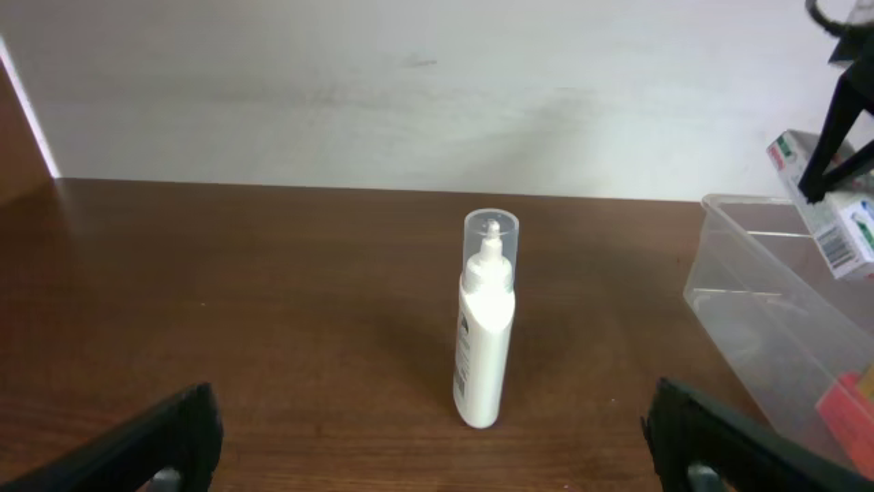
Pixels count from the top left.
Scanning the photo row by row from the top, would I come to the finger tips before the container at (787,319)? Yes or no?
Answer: no
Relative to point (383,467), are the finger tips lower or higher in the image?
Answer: higher
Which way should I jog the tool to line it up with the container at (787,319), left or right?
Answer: right
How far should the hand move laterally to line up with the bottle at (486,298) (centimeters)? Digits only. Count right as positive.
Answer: 2.7
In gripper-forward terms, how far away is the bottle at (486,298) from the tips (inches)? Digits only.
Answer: 5.4
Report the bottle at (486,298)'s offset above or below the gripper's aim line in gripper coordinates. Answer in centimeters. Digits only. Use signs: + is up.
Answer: -6.1
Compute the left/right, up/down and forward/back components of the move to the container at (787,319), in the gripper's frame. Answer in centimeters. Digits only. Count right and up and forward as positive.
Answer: (22.5, -9.4, 16.4)
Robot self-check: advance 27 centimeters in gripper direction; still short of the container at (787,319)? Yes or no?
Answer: no
